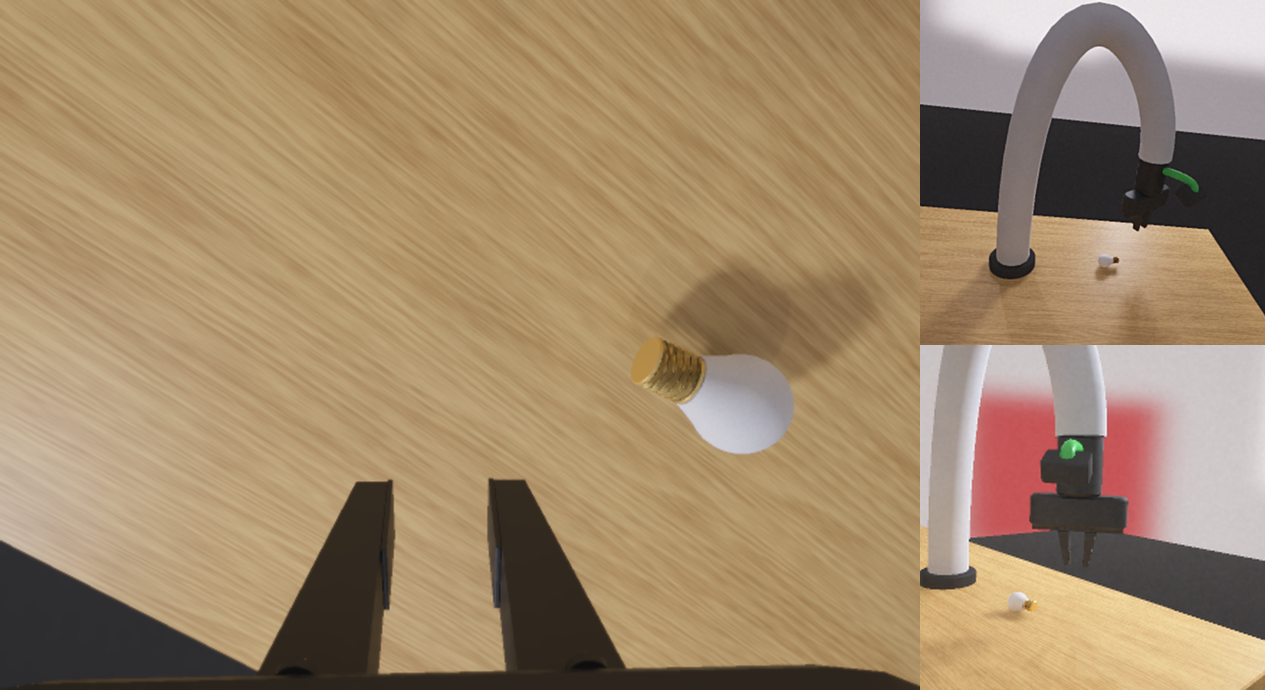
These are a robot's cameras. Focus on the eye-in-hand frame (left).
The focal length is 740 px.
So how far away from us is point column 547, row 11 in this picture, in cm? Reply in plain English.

Roughly 16.8 cm from the viewpoint.

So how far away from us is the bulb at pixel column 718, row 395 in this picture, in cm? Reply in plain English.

Roughly 18.9 cm from the viewpoint.

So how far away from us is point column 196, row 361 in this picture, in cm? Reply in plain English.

Roughly 20.5 cm from the viewpoint.

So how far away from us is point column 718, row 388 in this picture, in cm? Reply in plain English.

Roughly 18.9 cm from the viewpoint.

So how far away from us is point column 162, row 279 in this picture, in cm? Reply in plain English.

Roughly 19.4 cm from the viewpoint.

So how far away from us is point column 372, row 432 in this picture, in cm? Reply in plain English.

Roughly 21.7 cm from the viewpoint.

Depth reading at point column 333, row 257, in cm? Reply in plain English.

Approximately 19.3 cm.

